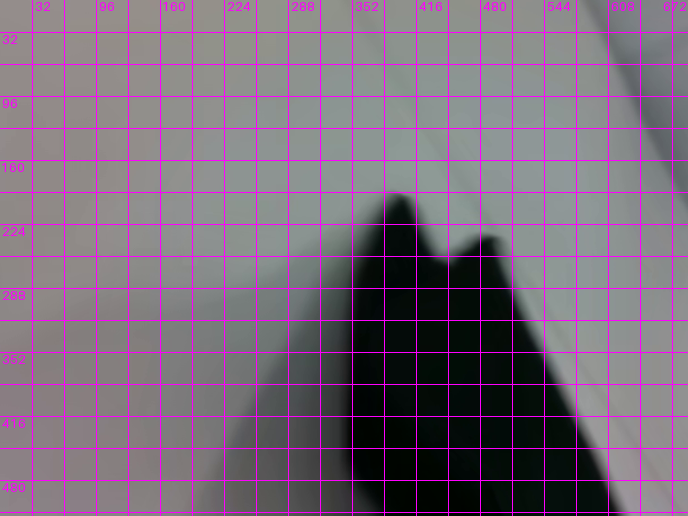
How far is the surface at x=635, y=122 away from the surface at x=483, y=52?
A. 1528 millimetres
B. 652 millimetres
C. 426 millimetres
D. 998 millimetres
C.
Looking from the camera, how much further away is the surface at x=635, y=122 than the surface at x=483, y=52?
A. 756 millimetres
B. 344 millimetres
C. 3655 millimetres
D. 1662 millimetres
B.
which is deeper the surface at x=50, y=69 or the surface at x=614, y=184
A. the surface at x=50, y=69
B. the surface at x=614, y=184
B.
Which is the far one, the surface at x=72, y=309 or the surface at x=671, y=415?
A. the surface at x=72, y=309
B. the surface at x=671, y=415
B.
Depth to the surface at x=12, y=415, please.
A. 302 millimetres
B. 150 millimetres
B.
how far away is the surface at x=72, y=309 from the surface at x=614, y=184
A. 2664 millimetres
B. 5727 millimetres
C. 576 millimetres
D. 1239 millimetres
C.
